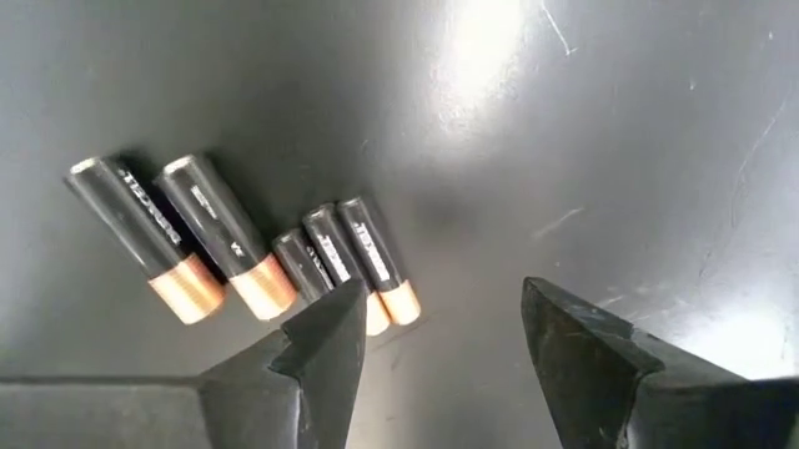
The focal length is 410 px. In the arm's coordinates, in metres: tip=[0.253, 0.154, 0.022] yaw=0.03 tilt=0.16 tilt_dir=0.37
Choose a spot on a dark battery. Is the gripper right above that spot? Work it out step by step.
Dark battery: pixel (362, 222)
Where the gripper would land: (423, 256)
Gap right in the picture ~ -0.021 m
Gap up in the picture ~ 0.016 m
Picture right, in the arm's axes = (cos(yaw), sin(yaw)) = (cos(0.03), sin(0.03)) = (1.000, 0.030)
Picture up, in the arm's axes = (-sin(yaw), cos(yaw)) = (-0.030, 1.000)
Move = gap right * picture right + gap up * picture up = -0.021 * (1.000, 0.030) + 0.016 * (-0.030, 1.000) = (-0.021, 0.015) m
New position = tip + move = (0.253, 0.154) + (-0.021, 0.015) = (0.232, 0.169) m
Distance to move = sqrt((-0.021)**2 + 0.015**2) = 0.026 m
Lined up (within 0.02 m)? 0.026 >= 0.02, so no
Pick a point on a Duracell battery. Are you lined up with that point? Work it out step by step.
Duracell battery: pixel (101, 180)
Where the gripper would land: (423, 256)
Gap right in the picture ~ -0.087 m
Gap up in the picture ~ 0.032 m
Picture right, in the arm's axes = (cos(yaw), sin(yaw)) = (cos(0.03), sin(0.03)) = (1.000, 0.030)
Picture up, in the arm's axes = (-sin(yaw), cos(yaw)) = (-0.030, 1.000)
Move = gap right * picture right + gap up * picture up = -0.087 * (1.000, 0.030) + 0.032 * (-0.030, 1.000) = (-0.088, 0.029) m
New position = tip + move = (0.253, 0.154) + (-0.088, 0.029) = (0.165, 0.183) m
Distance to move = sqrt((-0.088)**2 + 0.029**2) = 0.093 m
Lined up (within 0.02 m)? 0.093 >= 0.02, so no
